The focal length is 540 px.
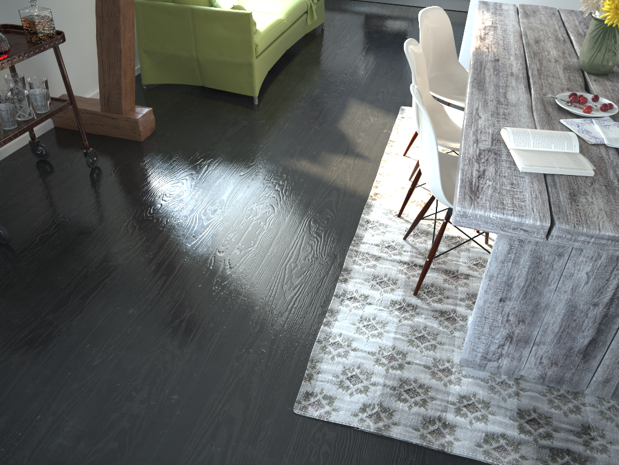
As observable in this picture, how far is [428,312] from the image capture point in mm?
2140

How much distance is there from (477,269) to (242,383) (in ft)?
3.83

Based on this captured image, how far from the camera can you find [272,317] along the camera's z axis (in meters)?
2.09

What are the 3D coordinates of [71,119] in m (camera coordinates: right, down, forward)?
(-1.46, -0.69, 3.30)

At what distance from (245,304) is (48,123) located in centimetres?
204

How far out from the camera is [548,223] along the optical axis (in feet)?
4.25

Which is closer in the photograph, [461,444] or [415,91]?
[461,444]

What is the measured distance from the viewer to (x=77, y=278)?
7.33 feet

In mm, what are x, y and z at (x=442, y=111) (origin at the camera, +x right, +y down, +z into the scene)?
(671, -613, 2711)

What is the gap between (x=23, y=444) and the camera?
1618 millimetres

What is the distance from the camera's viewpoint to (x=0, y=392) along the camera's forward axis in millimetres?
1767

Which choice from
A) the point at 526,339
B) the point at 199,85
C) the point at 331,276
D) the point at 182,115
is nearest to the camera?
the point at 526,339

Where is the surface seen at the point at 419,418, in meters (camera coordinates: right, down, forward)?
(0.35, 0.60, 1.73)

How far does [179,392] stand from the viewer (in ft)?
5.89

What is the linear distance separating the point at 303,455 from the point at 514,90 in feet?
4.90

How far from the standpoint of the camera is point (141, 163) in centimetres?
304

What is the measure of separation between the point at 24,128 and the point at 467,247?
6.91 feet

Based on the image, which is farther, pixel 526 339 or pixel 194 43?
pixel 194 43

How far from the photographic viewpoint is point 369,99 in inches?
155

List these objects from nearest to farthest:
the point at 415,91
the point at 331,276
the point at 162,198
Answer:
1. the point at 415,91
2. the point at 331,276
3. the point at 162,198

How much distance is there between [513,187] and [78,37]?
3.08 meters

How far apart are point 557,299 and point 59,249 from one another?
6.62 ft

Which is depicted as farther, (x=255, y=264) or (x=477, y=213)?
(x=255, y=264)
